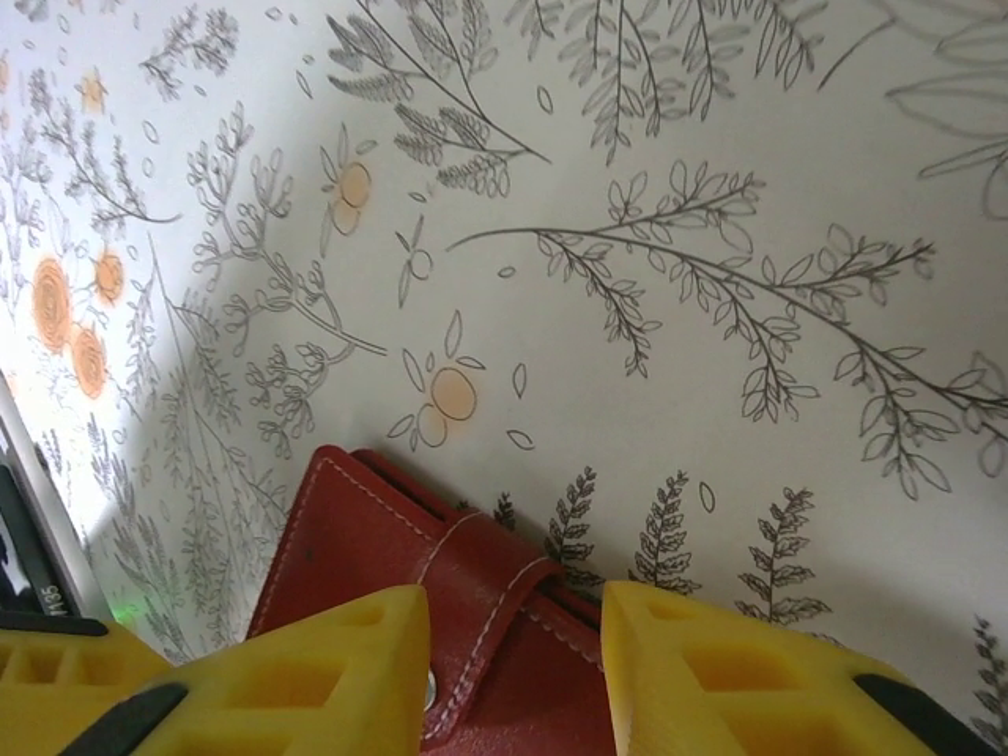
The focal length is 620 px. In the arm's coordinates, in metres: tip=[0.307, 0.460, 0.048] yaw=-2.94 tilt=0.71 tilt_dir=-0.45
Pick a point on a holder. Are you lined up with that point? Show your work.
Holder: pixel (473, 607)
Where the gripper would land if it went straight down: (604, 557)
Gap right in the image ~ -0.016 m
Gap up in the image ~ -0.006 m
Image right, in the arm's axes = (cos(yaw), sin(yaw)) = (cos(-2.94), sin(-2.94)) = (-0.980, -0.200)
Image up, in the arm's axes = (-sin(yaw), cos(yaw)) = (0.200, -0.980)
Move = gap right * image right + gap up * image up = -0.016 * (-0.980, -0.200) + (-0.006) * (0.200, -0.980) = (0.014, 0.009) m
Target = tip + move = (0.307, 0.460) + (0.014, 0.009) = (0.321, 0.469) m
Length of the move = sqrt(0.014**2 + 0.009**2) = 0.017 m
Lined up (within 0.02 m)? 0.017 < 0.02, so yes
